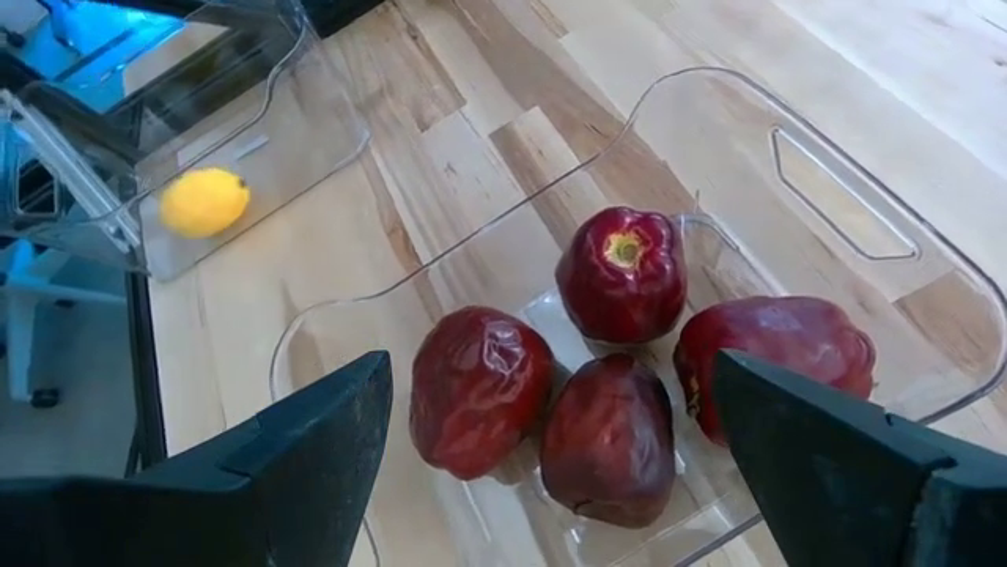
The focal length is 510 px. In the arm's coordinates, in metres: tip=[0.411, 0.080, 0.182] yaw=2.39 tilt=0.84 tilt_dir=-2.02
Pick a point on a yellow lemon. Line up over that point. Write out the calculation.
Yellow lemon: pixel (205, 199)
Going straight down, the gripper lands at: (632, 448)
Offset right in the image ~ -0.314 m
Offset up in the image ~ 0.202 m
Image right, in the arm's axes = (cos(yaw), sin(yaw)) = (cos(2.39), sin(2.39)) = (-0.731, 0.683)
Image up, in the arm's axes = (-sin(yaw), cos(yaw)) = (-0.683, -0.731)
Move = offset right * image right + offset up * image up = -0.314 * (-0.731, 0.683) + 0.202 * (-0.683, -0.731) = (0.092, -0.362) m
New position = tip + move = (0.411, 0.080) + (0.092, -0.362) = (0.503, -0.282) m
Distance to move = sqrt(0.092**2 + (-0.362)**2) = 0.374 m
Lined up already (within 0.02 m)? 0.374 >= 0.02, so no
